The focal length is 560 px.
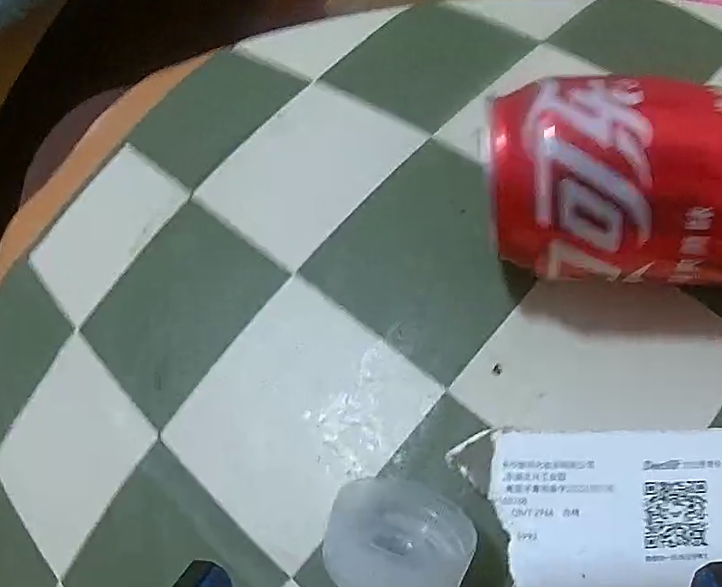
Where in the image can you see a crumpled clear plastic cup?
[398, 548]

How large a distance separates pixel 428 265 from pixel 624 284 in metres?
0.076

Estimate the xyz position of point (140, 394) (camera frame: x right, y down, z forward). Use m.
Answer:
(-0.097, 0.039, 0.225)

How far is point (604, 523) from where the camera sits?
128 millimetres

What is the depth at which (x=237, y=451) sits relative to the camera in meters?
0.202

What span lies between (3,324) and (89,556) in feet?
0.496

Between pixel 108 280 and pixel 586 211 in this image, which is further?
pixel 108 280

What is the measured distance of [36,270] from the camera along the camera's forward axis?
0.283 metres

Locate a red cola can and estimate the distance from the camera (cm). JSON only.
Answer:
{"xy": [667, 182], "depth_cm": 14.8}

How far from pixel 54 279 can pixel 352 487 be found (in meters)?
0.213

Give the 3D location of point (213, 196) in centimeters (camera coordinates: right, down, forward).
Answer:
(-7.2, -4.9, 26.4)

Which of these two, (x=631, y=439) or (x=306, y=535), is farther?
(x=306, y=535)

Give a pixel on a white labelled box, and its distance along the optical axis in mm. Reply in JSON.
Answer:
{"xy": [671, 519], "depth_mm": 123}

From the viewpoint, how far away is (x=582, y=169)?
0.508ft

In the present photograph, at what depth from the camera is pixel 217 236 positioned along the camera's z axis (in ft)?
0.825

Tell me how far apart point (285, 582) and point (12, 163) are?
4.067ft

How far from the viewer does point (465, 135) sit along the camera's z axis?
243mm

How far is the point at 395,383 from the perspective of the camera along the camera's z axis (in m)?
0.198

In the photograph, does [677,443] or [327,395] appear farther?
[327,395]

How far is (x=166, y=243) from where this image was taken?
0.259 m
